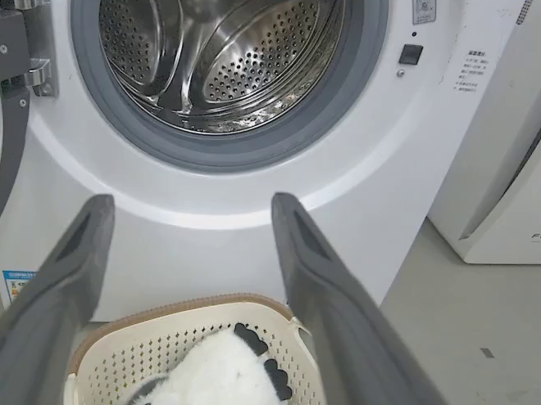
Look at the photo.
point [175, 266]–point [75, 51] distance (centimetres): 32.1
distance camera to point [75, 51] (centimetres): 39.5
point [45, 192] depth estimate (centimetres): 46.5
camera range to point [505, 164] (centimetres): 86.3
point [221, 375] ↔ point [152, 176] distance (centimetres): 26.2
